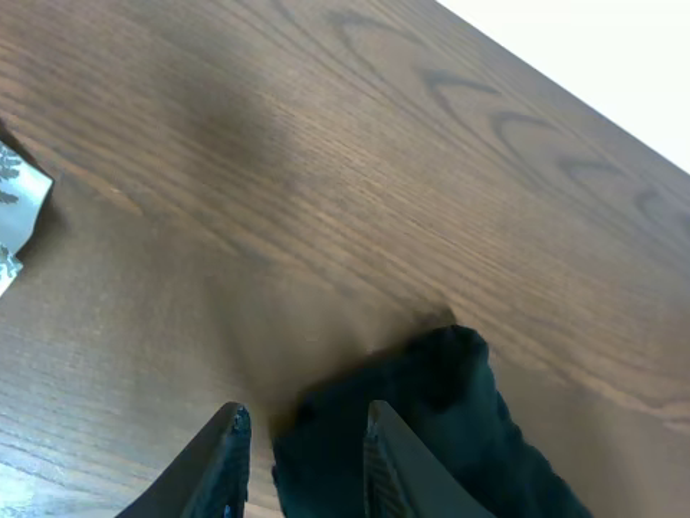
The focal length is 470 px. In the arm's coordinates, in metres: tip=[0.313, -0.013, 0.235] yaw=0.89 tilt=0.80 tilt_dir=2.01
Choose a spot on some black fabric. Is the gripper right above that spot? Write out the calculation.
Black fabric: at (436, 383)
Where the gripper would land: (144, 388)
Offset right in the image ≈ 0.211 m
Offset up in the image ≈ 0.005 m
Image right, in the arm's axes = (cos(yaw), sin(yaw)) = (cos(0.89), sin(0.89)) = (0.629, 0.777)
Image up, in the arm's axes = (-sin(yaw), cos(yaw)) = (-0.777, 0.629)
Move = offset right * image right + offset up * image up = 0.211 * (0.629, 0.777) + 0.005 * (-0.777, 0.629) = (0.129, 0.167) m
New position = tip + move = (0.313, -0.013) + (0.129, 0.167) = (0.442, 0.154) m
Length of the move = sqrt(0.129^2 + 0.167^2) = 0.211 m
Lined up (within 0.02 m)? 0.211 >= 0.02, so no
